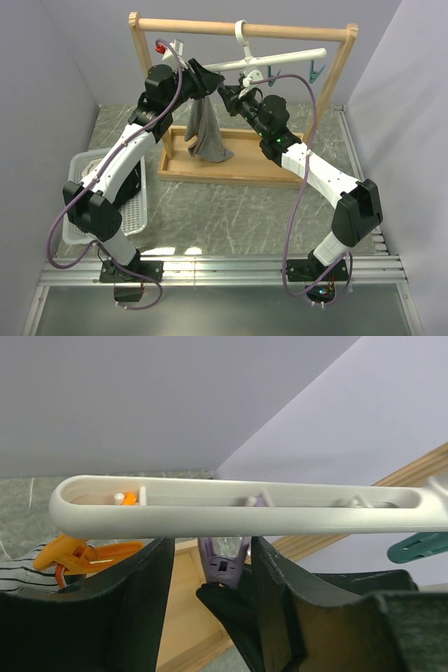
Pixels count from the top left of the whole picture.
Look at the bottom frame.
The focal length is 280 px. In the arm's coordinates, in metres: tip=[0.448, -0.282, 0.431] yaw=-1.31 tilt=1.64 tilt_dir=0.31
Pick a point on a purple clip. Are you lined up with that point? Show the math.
Purple clip: at (222, 560)
Going straight down, the gripper lands at: (211, 538)
Error right in the picture ≈ 0.016 m
Error up in the picture ≈ -0.002 m
Picture right, in the arm's axes = (cos(yaw), sin(yaw)) = (cos(-1.31), sin(-1.31)) = (0.258, -0.966)
Picture up, in the arm's axes = (-sin(yaw), cos(yaw)) = (0.966, 0.258)
Move = error right × picture right + error up × picture up = 0.016 × (0.258, -0.966) + (-0.002) × (0.966, 0.258) = (0.002, -0.016) m
Target = tip + move = (0.448, -0.282) + (0.002, -0.016) = (0.450, -0.298) m
Length of the move = √(0.002² + (-0.016)²) = 0.016 m
Lined up (within 0.02 m)? 0.016 < 0.02, so yes
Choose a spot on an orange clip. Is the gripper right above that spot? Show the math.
Orange clip: at (77, 553)
Going straight down, the gripper lands at: (211, 538)
Error right in the picture ≈ -0.056 m
Error up in the picture ≈ -0.018 m
Picture right, in the arm's axes = (cos(yaw), sin(yaw)) = (cos(-1.31), sin(-1.31)) = (0.258, -0.966)
Picture up, in the arm's axes = (-sin(yaw), cos(yaw)) = (0.966, 0.258)
Move = error right × picture right + error up × picture up = -0.056 × (0.258, -0.966) + (-0.018) × (0.966, 0.258) = (-0.032, 0.049) m
Target = tip + move = (0.448, -0.282) + (-0.032, 0.049) = (0.416, -0.233) m
Length of the move = √((-0.032)² + 0.049²) = 0.059 m
Lined up (within 0.02 m)? 0.059 ≥ 0.02, so no
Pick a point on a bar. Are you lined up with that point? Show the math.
Bar: at (245, 511)
Going straight down, the gripper lands at: (211, 538)
Error right in the picture ≈ -0.013 m, after correcting for the viewing angle (in raw pixels, the point is right of the landing spot)
Error up in the picture ≈ -0.018 m, after correcting for the viewing angle (in raw pixels, the point is above the landing spot)
Picture right, in the arm's axes = (cos(yaw), sin(yaw)) = (cos(-1.31), sin(-1.31)) = (0.258, -0.966)
Picture up, in the arm's axes = (-sin(yaw), cos(yaw)) = (0.966, 0.258)
Move = error right × picture right + error up × picture up = -0.013 × (0.258, -0.966) + (-0.018) × (0.966, 0.258) = (-0.021, 0.008) m
Target = tip + move = (0.448, -0.282) + (-0.021, 0.008) = (0.427, -0.274) m
Length of the move = √((-0.021)² + 0.008²) = 0.022 m
Lined up (within 0.02 m)? 0.022 ≥ 0.02, so no
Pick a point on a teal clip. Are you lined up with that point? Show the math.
Teal clip: at (420, 546)
Going straight down, the gripper lands at: (211, 538)
Error right in the picture ≈ 0.146 m
Error up in the picture ≈ 0.028 m, after correcting for the viewing angle (in raw pixels, the point is below the landing spot)
Picture right, in the arm's axes = (cos(yaw), sin(yaw)) = (cos(-1.31), sin(-1.31)) = (0.258, -0.966)
Picture up, in the arm's axes = (-sin(yaw), cos(yaw)) = (0.966, 0.258)
Move = error right × picture right + error up × picture up = 0.146 × (0.258, -0.966) + 0.028 × (0.966, 0.258) = (0.065, -0.134) m
Target = tip + move = (0.448, -0.282) + (0.065, -0.134) = (0.513, -0.416) m
Length of the move = √(0.065² + (-0.134)²) = 0.149 m
Lined up (within 0.02 m)? 0.149 ≥ 0.02, so no
